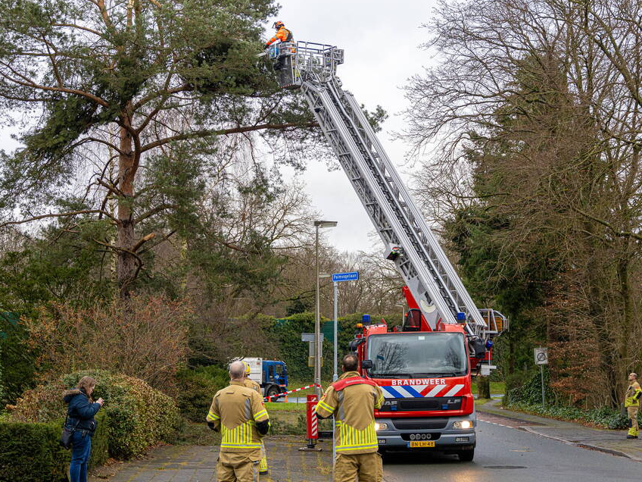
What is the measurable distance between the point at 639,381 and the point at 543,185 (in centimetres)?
1006

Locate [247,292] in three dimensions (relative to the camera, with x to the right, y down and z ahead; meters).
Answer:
(-2.39, 1.65, 25.86)

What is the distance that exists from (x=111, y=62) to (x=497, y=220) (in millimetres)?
14925

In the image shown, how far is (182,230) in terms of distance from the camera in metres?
21.9

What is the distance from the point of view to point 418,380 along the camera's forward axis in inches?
594

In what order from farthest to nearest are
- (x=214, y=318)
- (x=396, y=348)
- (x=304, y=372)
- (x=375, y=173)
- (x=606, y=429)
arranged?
1. (x=304, y=372)
2. (x=214, y=318)
3. (x=606, y=429)
4. (x=375, y=173)
5. (x=396, y=348)

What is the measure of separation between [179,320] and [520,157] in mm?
9999

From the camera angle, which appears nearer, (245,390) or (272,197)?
(245,390)

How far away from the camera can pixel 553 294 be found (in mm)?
29466

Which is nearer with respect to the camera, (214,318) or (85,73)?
(85,73)

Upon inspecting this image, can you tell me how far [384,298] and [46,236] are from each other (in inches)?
1304

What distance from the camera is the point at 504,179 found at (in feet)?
69.4

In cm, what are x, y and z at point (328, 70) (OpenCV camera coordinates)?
(21, -460, 2170)

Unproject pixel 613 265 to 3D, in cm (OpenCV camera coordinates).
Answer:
(873, 73, 2419)

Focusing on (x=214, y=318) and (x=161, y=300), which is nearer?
(x=161, y=300)

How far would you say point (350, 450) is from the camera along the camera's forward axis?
28.5 ft

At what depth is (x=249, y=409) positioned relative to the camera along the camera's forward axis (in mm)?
8802

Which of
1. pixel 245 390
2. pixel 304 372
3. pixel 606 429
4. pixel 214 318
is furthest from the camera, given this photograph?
pixel 304 372

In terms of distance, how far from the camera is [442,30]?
22434mm

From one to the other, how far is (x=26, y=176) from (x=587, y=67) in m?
14.7

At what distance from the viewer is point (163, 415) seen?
18.0m

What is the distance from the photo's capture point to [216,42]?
21.2 m

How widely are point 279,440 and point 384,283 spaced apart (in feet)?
106
